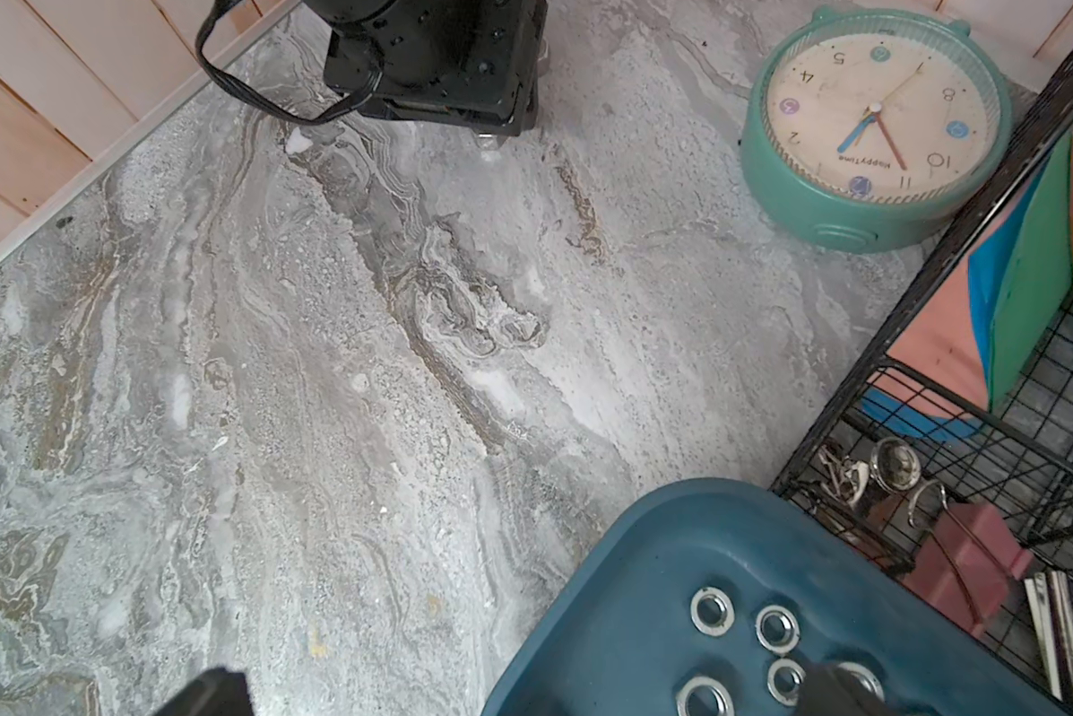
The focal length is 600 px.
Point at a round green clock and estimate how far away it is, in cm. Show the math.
Pixel: (877, 133)
Opposite edges: (855, 252), (899, 11)
Apparent size = √((899 − 855)² + (252 − 11)²) = 245 px
Real size ≈ 12.8 cm
Depth = focal length × real size / apparent size = 600 × 12.8 / 245 = 31.3 cm
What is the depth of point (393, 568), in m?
0.308
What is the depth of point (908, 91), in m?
0.322
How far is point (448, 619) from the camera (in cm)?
29.5
